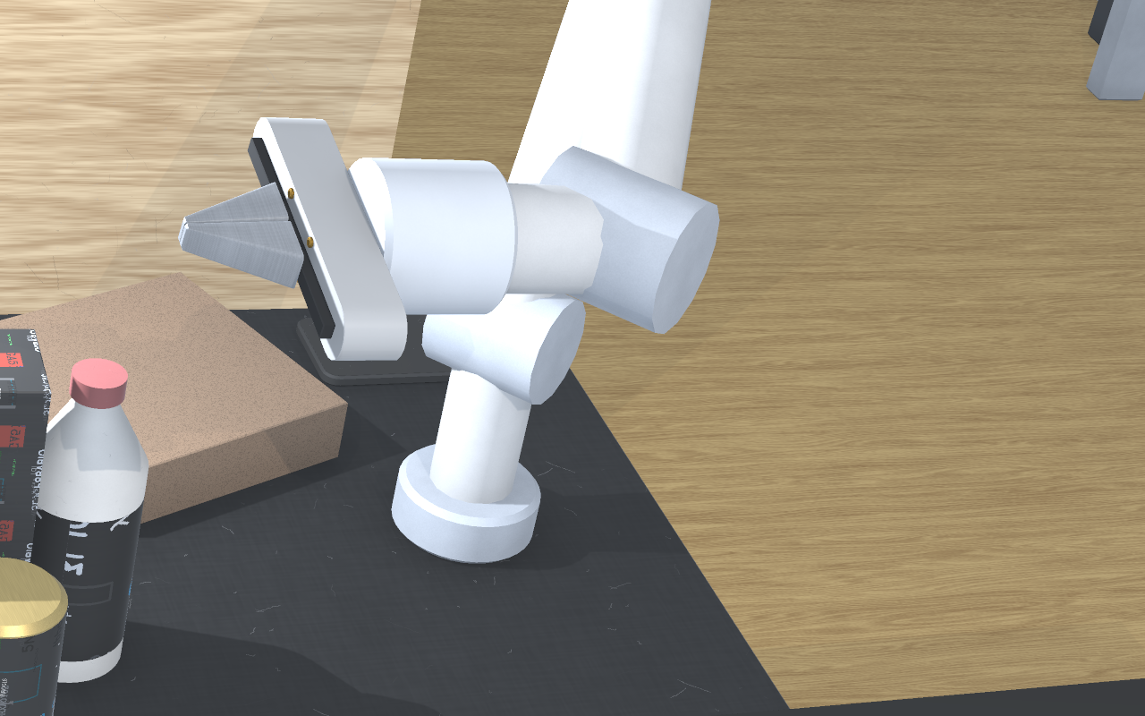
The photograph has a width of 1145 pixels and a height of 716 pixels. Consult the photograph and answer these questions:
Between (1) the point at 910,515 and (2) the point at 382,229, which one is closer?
(2) the point at 382,229

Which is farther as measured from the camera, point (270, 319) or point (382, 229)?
point (270, 319)

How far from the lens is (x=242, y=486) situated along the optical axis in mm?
1781

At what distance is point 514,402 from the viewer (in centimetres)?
172.6

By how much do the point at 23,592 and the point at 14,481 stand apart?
0.064 metres

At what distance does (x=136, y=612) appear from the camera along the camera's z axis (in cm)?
165.5

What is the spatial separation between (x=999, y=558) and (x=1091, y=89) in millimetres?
1303

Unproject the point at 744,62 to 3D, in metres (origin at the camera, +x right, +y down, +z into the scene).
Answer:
(0.242, -0.416, 3.986)

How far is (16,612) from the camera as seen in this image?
143.5cm

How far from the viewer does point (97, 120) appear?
2.225 metres

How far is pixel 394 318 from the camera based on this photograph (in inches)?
49.92

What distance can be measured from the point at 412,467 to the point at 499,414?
8.4 cm

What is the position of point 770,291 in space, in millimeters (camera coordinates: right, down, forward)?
(240, -81, 3426)

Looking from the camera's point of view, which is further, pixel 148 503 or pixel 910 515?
pixel 910 515

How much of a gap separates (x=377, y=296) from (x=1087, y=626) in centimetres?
180.9

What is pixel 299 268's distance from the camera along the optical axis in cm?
128.8

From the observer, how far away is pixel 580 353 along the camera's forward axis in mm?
3209

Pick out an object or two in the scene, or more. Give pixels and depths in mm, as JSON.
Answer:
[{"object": "bottle", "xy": [91, 515], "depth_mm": 1530}]
